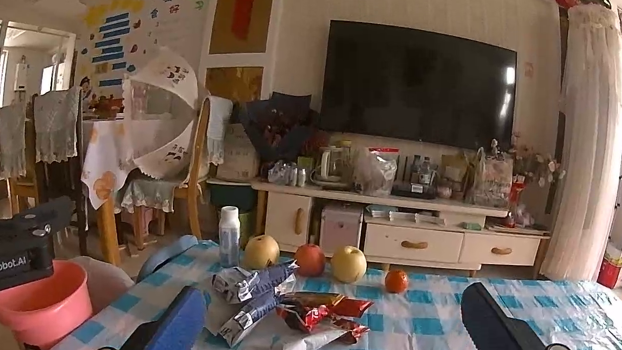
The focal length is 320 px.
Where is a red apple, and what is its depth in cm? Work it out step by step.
Position in the image: (310, 259)
Edges: (310, 243), (310, 277)
Size in pixels = 277 - 243 = 34 px
True size: about 7.5 cm
Distance = focal length * true size / size in pixels = 320 * 7.5 / 34 = 70.6 cm
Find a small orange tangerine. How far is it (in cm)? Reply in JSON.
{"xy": [396, 281], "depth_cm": 64.9}
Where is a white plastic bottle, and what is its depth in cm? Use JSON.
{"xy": [229, 236], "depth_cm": 68.1}
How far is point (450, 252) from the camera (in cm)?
167.4
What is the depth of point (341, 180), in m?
1.743
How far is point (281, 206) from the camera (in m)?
1.706
